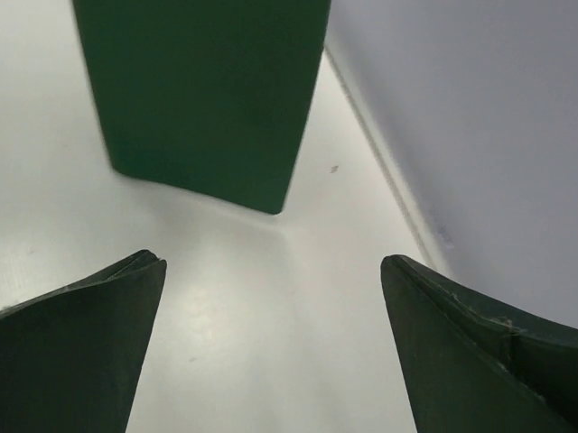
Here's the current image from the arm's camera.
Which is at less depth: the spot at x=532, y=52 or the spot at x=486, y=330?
The spot at x=486, y=330.
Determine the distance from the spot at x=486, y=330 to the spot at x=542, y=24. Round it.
38 cm.
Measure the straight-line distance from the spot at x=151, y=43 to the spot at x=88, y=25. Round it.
5 cm.
